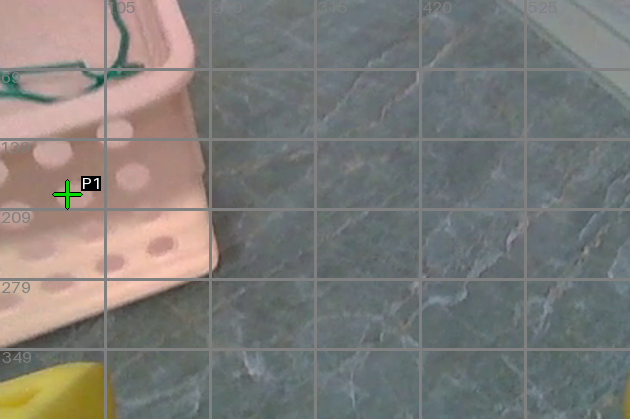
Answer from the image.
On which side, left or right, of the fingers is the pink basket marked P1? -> left
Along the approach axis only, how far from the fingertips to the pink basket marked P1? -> 7.2cm
